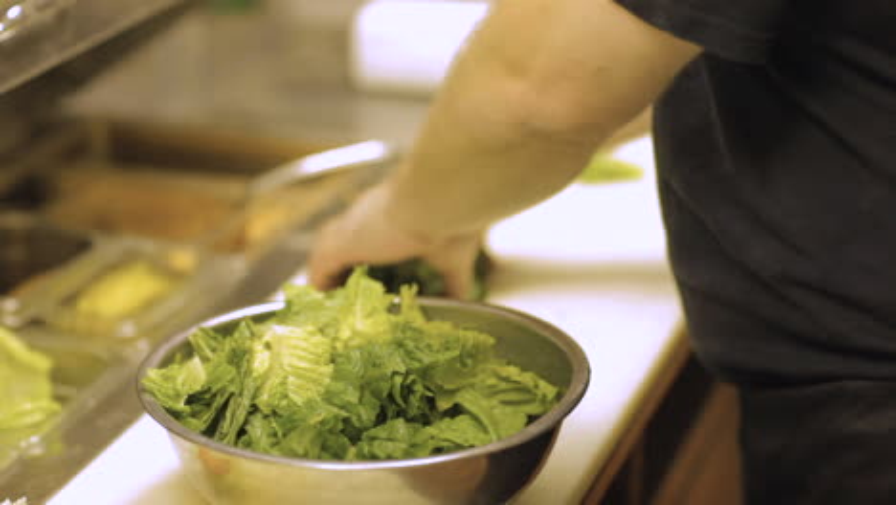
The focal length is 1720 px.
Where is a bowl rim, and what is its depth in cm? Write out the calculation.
Location: (378, 465)
Edge pixels: (140, 400), (588, 385)
Apparent size = √((588 - 140)² + (400 - 385)²) = 448 px
Actual size ≈ 30.0 cm
Distance from the camera = focal length · actual size / apparent size = 1720 · 30.0 / 448 = 115.2 cm
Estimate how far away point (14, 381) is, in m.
1.387
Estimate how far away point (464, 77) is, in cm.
120.5
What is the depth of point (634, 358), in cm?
142.1
